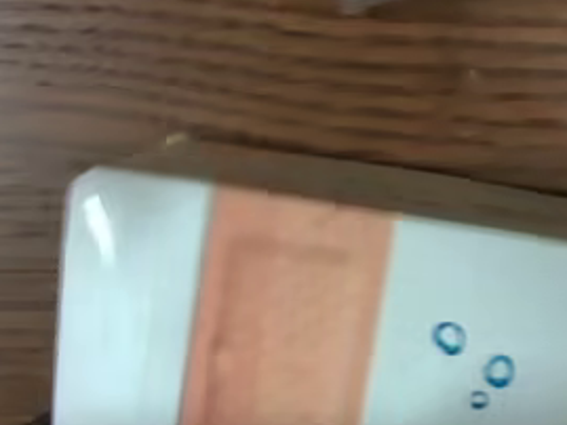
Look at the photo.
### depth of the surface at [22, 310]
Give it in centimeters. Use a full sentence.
The estimated depth of the surface at [22, 310] from the camera is 11.7 cm.

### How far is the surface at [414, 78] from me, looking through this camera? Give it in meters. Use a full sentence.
The camera sees the surface at [414, 78] at a depth of 0.103 m.

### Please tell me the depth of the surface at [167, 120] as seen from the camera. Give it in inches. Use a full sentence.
The estimated depth of the surface at [167, 120] from the camera is 4.3 in.

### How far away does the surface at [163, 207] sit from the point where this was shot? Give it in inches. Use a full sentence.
The z-distance from the camera to the surface at [163, 207] is 2.8 in.

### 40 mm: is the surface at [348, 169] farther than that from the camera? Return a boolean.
True

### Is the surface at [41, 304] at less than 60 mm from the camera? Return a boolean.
False

